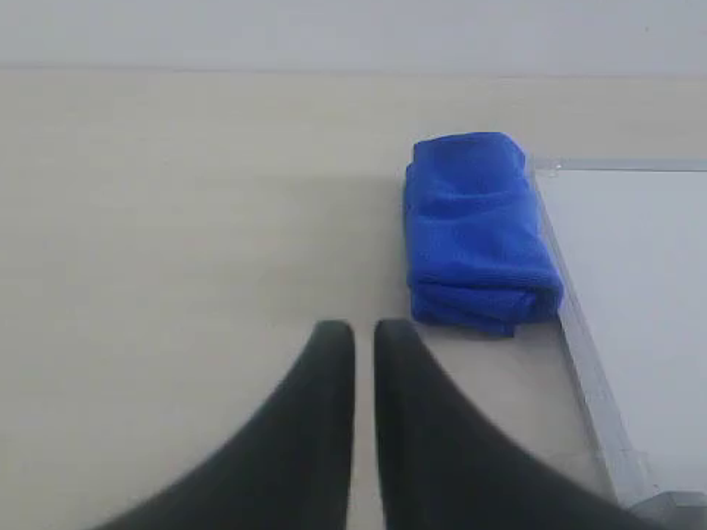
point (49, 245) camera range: 447mm
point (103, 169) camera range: 519mm
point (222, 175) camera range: 516mm
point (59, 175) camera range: 512mm
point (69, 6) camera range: 654mm
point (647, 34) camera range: 635mm
